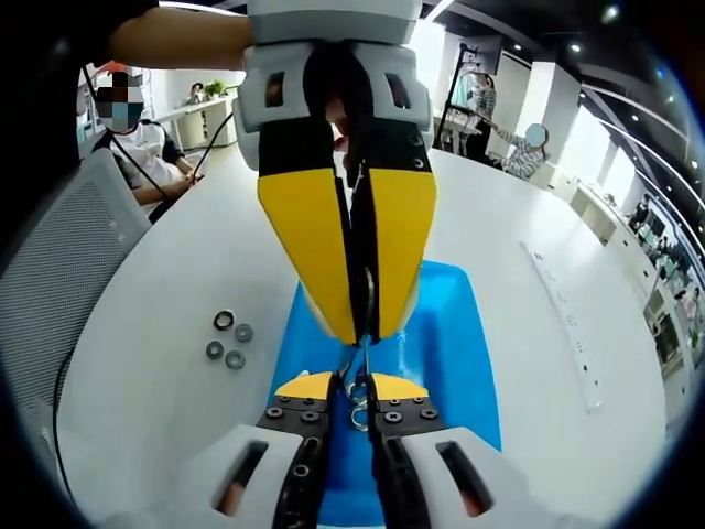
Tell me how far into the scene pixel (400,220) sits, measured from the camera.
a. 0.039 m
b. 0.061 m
b.

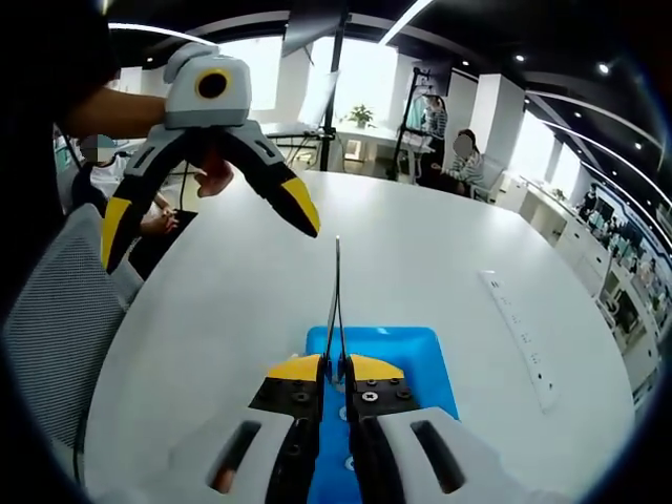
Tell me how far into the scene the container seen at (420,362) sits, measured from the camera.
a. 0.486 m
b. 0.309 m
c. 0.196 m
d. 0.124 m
c.

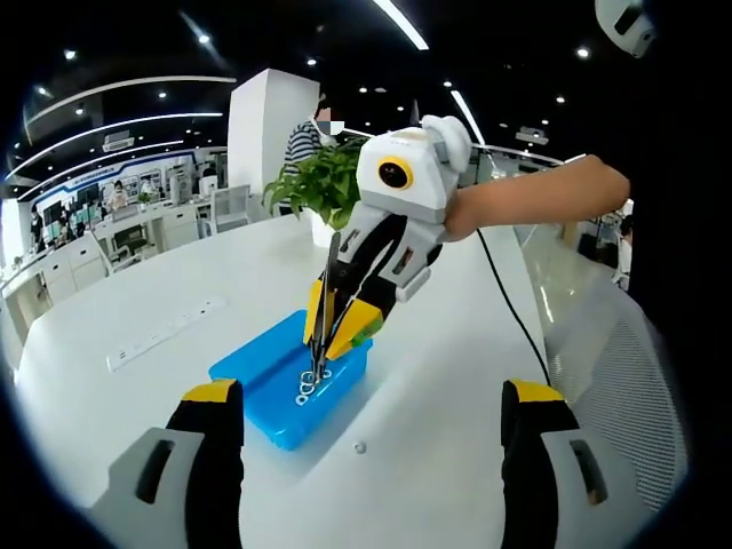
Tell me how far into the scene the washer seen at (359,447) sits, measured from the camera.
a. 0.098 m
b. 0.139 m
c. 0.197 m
c.

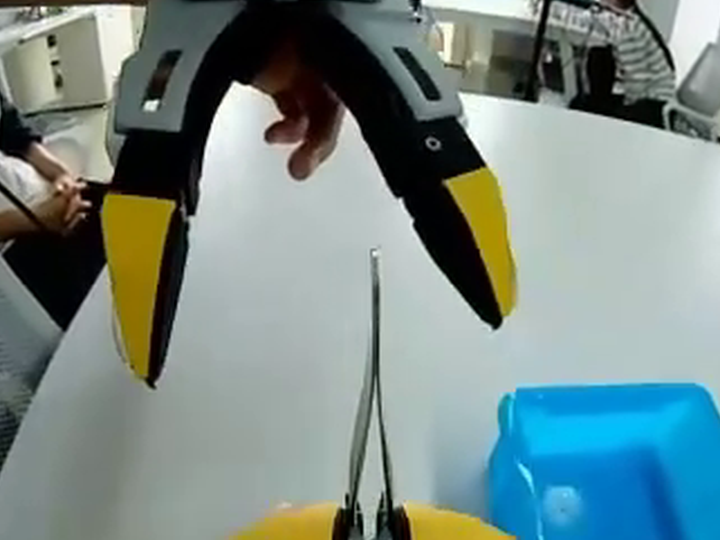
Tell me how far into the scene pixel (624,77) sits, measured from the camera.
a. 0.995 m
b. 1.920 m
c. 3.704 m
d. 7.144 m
b.

